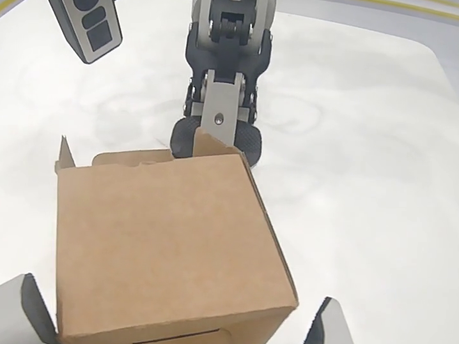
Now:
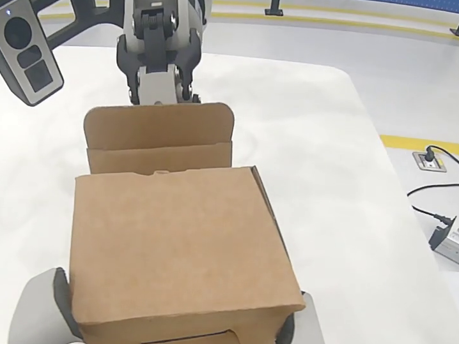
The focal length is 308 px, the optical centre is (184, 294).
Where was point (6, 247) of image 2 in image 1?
[48, 196]
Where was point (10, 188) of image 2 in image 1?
[57, 133]
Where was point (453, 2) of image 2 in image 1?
out of view
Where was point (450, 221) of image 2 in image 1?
out of view
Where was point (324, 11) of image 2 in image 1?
out of view
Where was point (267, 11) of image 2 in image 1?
out of view
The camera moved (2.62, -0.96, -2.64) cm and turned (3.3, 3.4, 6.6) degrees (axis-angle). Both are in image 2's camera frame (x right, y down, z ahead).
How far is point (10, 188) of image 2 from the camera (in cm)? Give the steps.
Same point in image 1: (57, 133)
Lens distortion: small
Corrected for the turn = (57, 133) rotated by (-3.3, -3.4, -6.6) degrees = (22, 167)
Shift in y = 167 − 188 = -21 px
Pixels from centre = 167 − 294 = -127 px
Depth = (focal length × move down − pixels from centre × move ahead) ÷ shift = (308 × (-0.96) − (-127) × (-2.64)) ÷ (-21) = (-295.68 − 335.28) ÷ (-21) = -630.96 ÷ (-21) = 30.0 cm
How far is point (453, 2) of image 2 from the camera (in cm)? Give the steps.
Same point in image 1: out of view, so can't triangulate
Depth by eye ≈ 202.1 cm
